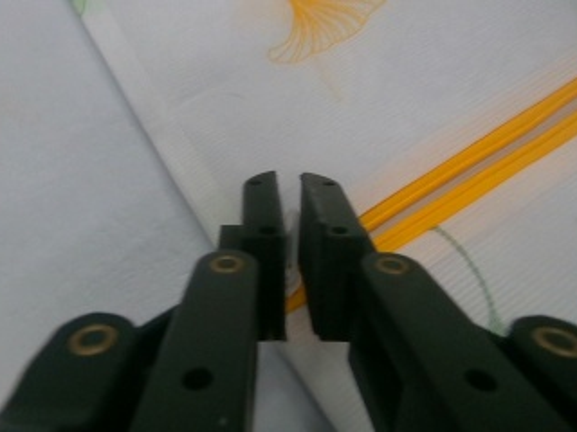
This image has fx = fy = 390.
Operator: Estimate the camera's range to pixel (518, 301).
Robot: 10.8 centimeters
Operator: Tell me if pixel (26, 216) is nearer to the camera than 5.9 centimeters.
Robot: no
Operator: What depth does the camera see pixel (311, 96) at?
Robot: 13.8 centimeters
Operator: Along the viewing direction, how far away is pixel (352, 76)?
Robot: 14.1 centimeters
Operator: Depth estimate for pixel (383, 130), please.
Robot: 13.4 centimeters
